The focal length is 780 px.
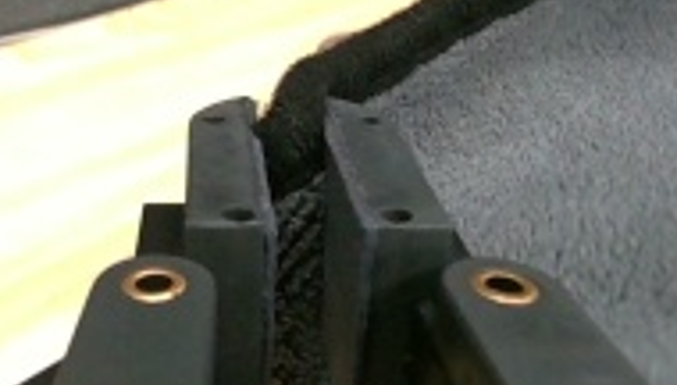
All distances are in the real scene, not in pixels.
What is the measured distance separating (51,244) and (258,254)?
8.84 inches

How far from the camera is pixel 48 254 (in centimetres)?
27.0

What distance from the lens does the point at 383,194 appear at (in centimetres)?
7.6

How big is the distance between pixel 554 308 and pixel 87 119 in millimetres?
280

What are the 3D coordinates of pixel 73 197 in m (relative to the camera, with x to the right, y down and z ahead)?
(-0.102, 0.002, 0.288)

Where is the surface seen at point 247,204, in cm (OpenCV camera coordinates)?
(-0.9, 0.1, 7.3)

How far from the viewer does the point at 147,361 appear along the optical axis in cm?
5.5

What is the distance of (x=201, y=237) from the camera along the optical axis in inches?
2.75

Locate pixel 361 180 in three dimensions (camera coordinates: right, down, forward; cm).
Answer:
(0.2, -0.1, 7.8)

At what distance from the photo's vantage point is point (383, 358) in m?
0.080

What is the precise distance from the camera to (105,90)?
326 mm

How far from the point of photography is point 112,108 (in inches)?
12.65

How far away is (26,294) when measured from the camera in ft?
0.846

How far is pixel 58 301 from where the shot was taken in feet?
0.855

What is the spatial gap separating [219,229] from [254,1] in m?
0.342
